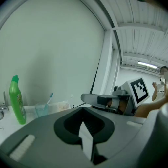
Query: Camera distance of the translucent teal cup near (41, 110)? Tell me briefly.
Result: About 19.5 cm.
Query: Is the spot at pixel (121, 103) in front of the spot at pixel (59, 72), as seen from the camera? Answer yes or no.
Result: Yes.
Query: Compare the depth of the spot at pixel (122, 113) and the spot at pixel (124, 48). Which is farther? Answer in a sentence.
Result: The spot at pixel (124, 48) is further.
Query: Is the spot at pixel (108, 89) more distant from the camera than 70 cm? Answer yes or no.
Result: Yes.
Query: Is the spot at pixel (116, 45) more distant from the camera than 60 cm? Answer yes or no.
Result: Yes.
